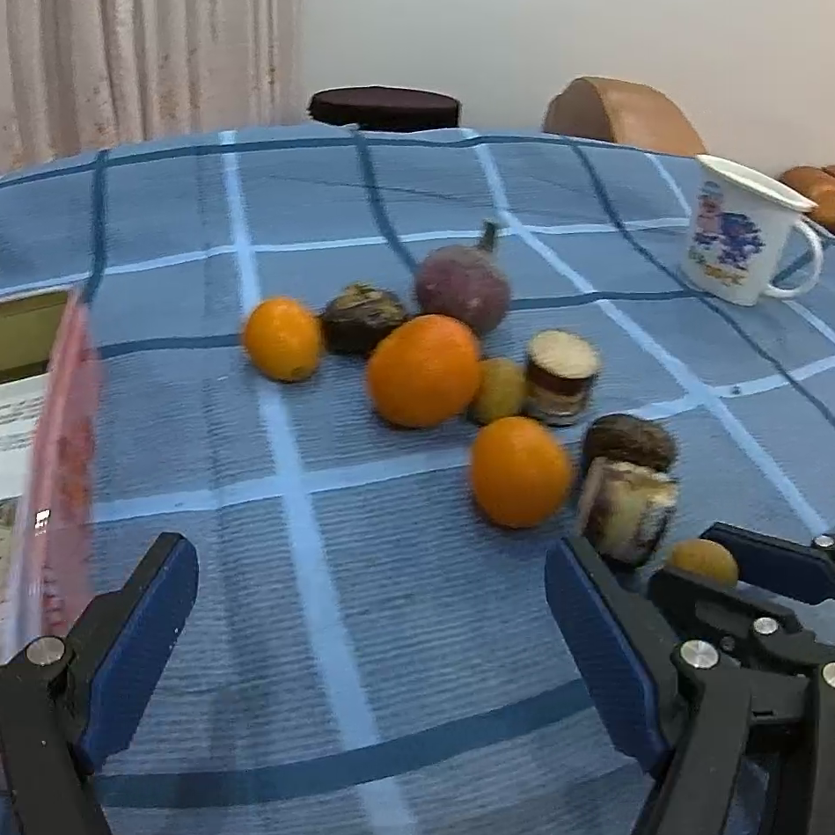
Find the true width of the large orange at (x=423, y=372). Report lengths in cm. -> around 4.8cm
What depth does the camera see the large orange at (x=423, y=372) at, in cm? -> around 20.5cm
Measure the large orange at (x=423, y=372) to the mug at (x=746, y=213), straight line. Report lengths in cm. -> around 29.4cm
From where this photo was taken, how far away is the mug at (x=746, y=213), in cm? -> around 30.1cm
